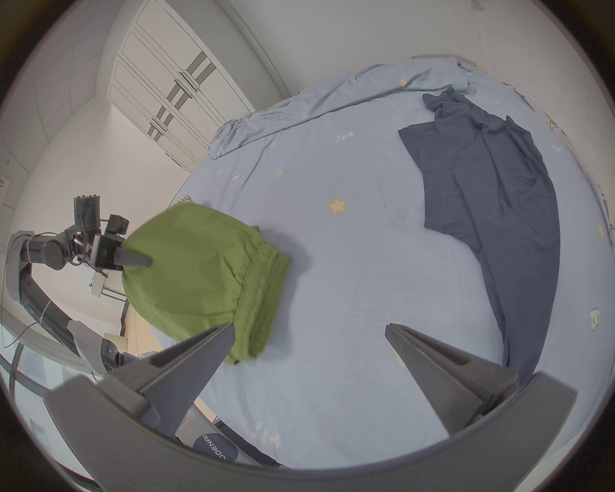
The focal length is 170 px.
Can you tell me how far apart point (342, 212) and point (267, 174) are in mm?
298

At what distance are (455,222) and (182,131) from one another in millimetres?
2260

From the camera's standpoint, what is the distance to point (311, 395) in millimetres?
168

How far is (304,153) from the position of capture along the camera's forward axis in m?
0.431

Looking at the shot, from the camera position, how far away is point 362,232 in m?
0.249

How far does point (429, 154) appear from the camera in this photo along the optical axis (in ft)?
0.808

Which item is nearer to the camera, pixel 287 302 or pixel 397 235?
pixel 397 235

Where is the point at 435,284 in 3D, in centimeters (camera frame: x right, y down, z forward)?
(15.7, 4.8, 16.9)

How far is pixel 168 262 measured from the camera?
20.4cm

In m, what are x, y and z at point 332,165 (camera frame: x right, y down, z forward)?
(0.058, -0.182, 0.353)

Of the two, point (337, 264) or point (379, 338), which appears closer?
point (379, 338)

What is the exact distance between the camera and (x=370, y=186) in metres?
0.282

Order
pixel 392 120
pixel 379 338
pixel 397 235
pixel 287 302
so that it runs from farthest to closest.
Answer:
pixel 392 120
pixel 287 302
pixel 397 235
pixel 379 338

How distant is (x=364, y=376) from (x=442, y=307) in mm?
122

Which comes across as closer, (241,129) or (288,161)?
(288,161)

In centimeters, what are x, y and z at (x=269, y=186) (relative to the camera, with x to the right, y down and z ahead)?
(-10.1, -15.9, 42.4)

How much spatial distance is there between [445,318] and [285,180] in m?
0.421

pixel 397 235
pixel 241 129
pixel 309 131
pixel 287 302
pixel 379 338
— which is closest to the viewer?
pixel 379 338

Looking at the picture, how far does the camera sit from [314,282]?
24.5 cm

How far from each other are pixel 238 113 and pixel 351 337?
1.637 m

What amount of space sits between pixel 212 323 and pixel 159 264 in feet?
0.393

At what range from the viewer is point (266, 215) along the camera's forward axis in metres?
0.370

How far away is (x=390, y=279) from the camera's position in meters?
0.199
